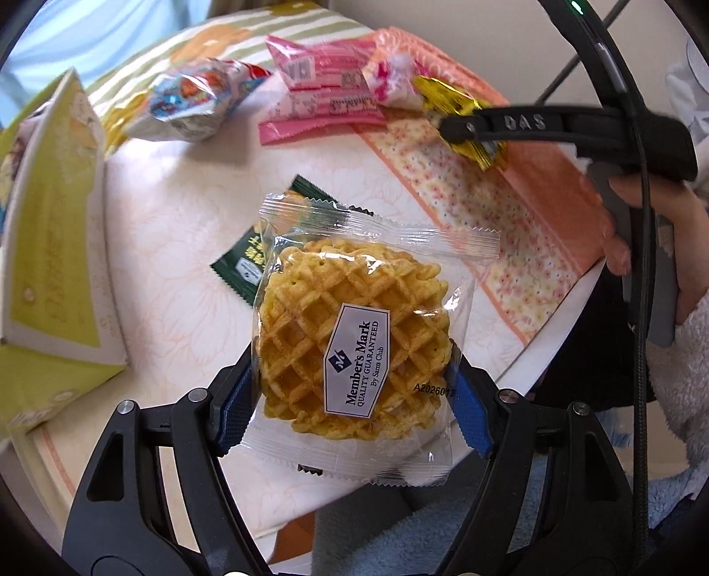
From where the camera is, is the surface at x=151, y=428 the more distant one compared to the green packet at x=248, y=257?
Nope.
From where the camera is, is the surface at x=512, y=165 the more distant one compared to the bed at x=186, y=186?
Yep.
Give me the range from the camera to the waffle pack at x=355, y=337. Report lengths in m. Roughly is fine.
Approximately 0.09 metres.
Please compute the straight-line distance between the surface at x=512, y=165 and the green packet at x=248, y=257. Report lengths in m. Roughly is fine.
Approximately 0.26 metres.
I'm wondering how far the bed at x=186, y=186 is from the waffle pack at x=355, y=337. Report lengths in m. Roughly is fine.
Approximately 0.21 metres.
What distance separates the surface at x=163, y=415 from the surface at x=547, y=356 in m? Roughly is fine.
Approximately 0.24 metres.
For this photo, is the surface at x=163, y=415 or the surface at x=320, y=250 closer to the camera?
The surface at x=163, y=415.
